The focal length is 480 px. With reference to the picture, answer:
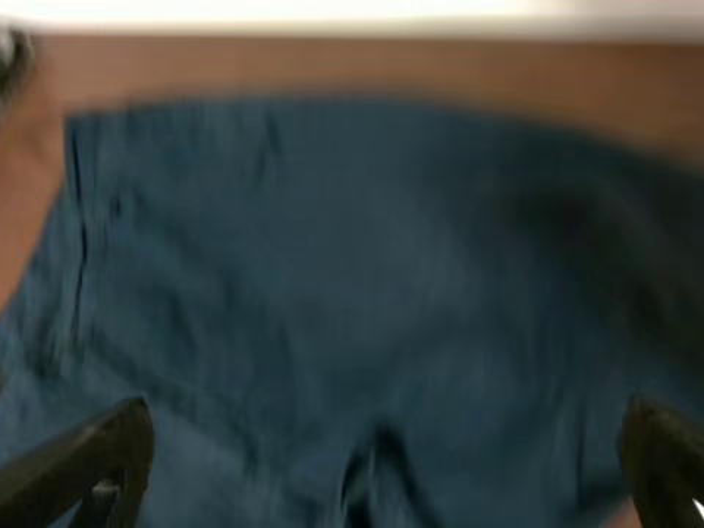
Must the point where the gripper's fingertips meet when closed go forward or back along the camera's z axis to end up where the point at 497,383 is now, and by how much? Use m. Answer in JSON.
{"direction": "forward", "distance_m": 0.156}

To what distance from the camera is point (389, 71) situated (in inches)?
12.40

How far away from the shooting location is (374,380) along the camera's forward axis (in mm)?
269

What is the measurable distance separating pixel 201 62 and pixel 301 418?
0.876 feet

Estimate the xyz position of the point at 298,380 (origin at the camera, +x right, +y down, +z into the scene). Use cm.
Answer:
(-3.1, 6.8, 28.2)

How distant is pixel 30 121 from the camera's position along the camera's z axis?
394 millimetres

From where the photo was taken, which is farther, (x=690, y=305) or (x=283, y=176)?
(x=283, y=176)

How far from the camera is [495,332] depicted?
0.845ft

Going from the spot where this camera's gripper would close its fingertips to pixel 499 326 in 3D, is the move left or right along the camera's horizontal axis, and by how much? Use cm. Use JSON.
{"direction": "right", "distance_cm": 7.5}

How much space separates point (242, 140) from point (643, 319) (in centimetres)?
27.2

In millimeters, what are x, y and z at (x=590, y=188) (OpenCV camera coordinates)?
(136, -43, 261)

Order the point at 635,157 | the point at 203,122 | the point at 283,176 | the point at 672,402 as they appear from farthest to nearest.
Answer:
1. the point at 203,122
2. the point at 283,176
3. the point at 635,157
4. the point at 672,402

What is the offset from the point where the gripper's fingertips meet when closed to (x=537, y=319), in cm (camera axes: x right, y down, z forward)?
(9.5, -0.4, 15.8)

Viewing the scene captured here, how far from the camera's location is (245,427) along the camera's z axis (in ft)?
0.930

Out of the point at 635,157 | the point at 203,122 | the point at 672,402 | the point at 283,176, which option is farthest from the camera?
the point at 203,122

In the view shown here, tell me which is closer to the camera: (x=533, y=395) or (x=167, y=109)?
(x=533, y=395)

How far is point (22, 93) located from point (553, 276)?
1.425 feet

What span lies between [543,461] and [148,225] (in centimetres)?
28.8

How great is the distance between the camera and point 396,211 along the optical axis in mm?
290

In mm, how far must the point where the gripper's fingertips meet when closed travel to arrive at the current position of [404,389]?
174

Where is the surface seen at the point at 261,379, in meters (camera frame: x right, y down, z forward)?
(-0.053, 0.069, 0.288)

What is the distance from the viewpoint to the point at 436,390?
10.19 inches

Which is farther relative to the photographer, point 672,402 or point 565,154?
point 565,154

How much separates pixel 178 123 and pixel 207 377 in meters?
0.184

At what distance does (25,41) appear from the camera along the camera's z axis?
1.357 ft

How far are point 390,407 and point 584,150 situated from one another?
0.605 feet

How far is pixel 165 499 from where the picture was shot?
28.7 centimetres
